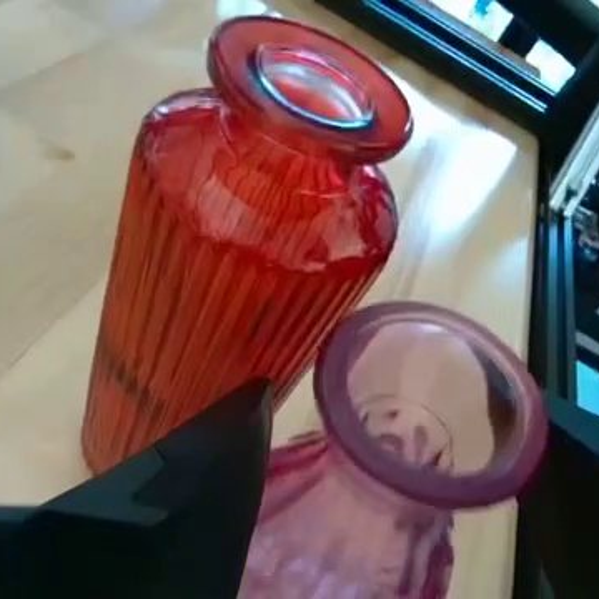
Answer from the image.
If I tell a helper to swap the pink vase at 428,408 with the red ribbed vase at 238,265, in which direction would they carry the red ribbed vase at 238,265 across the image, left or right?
Right
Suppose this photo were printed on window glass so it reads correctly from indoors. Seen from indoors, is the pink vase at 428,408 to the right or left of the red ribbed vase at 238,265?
Right
